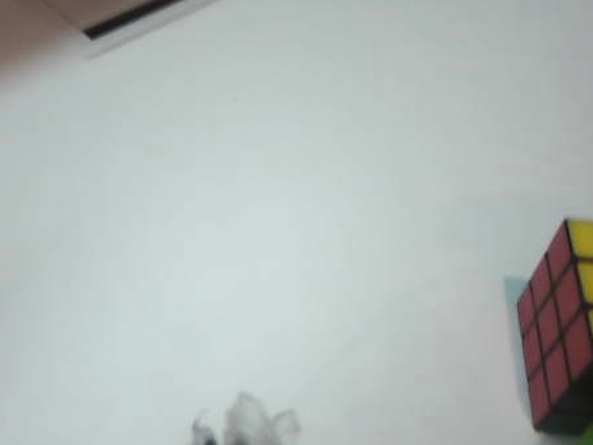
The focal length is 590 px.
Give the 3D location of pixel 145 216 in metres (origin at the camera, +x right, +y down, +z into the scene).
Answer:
(-0.074, -0.003, 0.290)

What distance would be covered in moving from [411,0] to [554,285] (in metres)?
0.267

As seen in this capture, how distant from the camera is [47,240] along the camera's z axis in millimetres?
278

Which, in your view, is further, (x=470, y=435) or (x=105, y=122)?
(x=105, y=122)

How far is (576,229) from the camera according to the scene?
0.216m

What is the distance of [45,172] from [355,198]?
0.161 m

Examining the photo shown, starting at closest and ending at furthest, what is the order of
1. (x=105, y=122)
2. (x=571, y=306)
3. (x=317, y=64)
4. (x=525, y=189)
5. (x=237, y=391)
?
(x=571, y=306)
(x=237, y=391)
(x=525, y=189)
(x=105, y=122)
(x=317, y=64)

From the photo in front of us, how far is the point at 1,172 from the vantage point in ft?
1.004

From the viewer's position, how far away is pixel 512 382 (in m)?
0.239

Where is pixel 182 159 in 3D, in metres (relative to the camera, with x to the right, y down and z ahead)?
(-0.061, -0.034, 0.316)

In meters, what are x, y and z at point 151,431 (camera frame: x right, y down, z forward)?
(-0.055, 0.079, 0.223)

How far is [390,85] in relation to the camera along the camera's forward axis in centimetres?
35.9

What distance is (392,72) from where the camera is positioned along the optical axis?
0.368 metres

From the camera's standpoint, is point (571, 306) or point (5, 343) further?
point (5, 343)

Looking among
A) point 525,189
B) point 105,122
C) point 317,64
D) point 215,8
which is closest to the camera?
point 525,189

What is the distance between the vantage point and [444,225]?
0.291 metres

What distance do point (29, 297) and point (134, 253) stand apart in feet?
0.159

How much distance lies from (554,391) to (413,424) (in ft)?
0.170

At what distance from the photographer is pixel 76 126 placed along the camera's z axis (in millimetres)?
330

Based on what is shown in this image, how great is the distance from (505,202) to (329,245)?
0.308ft

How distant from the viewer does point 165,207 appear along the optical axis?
0.963ft

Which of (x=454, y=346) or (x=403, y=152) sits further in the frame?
(x=403, y=152)

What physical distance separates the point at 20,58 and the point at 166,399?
25.1 centimetres
